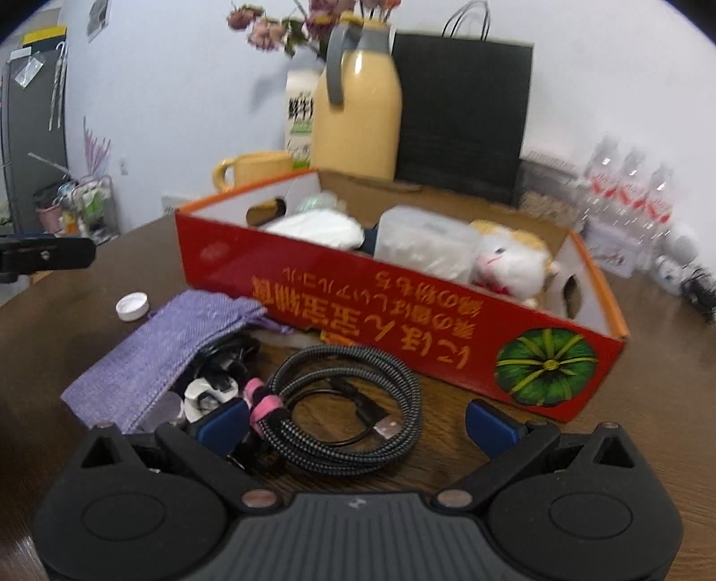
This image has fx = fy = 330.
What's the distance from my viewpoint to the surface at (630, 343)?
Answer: roughly 26.5 cm
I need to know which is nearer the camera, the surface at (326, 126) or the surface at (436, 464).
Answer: the surface at (436, 464)
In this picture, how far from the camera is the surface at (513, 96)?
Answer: roughly 39.0 cm
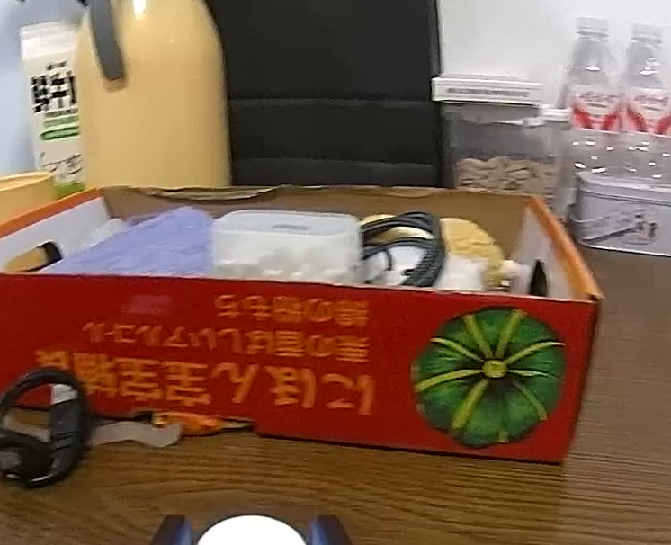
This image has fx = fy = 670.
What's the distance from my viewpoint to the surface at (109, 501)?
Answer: roughly 23.6 cm
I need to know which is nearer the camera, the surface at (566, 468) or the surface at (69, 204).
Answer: the surface at (566, 468)
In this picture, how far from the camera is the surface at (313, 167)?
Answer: roughly 67.7 cm
